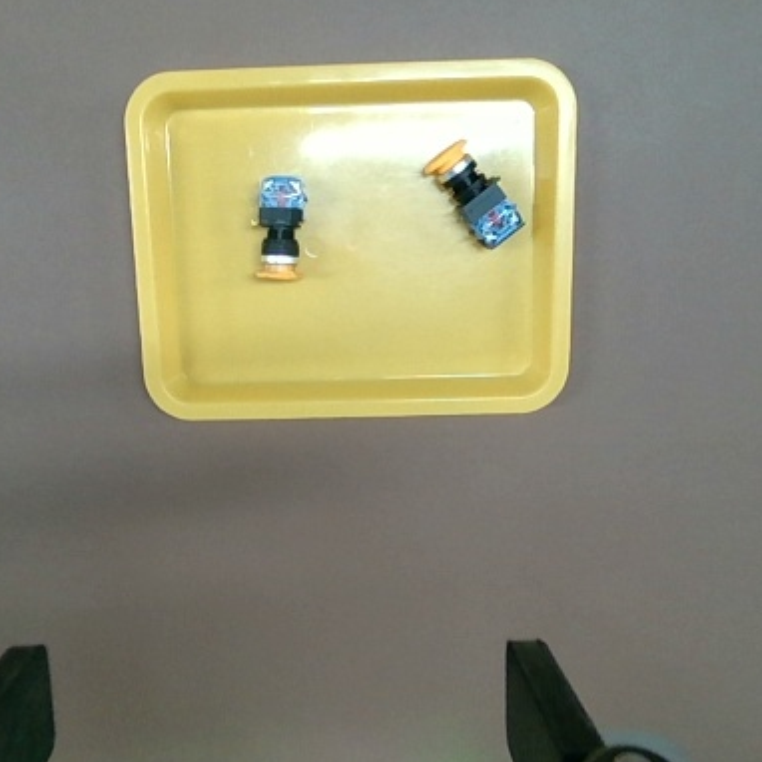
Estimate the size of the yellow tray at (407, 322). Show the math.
Actual size ≈ 33.1 cm
Edges: (133, 246), (570, 234)
Apparent size = sqrt((570 - 133)^2 + (246 - 234)^2) = 437 px
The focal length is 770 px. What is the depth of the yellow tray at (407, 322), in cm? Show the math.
Depth = focal length * actual size / apparent size = 770 * 33.1 / 437 = 58.3 cm
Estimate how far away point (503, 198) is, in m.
0.567
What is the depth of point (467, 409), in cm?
60.8
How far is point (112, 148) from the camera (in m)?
0.600
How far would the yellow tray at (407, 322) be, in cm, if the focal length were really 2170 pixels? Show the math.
Depth = focal length * actual size / apparent size = 2170 * 33.1 / 437 = 164.4 cm
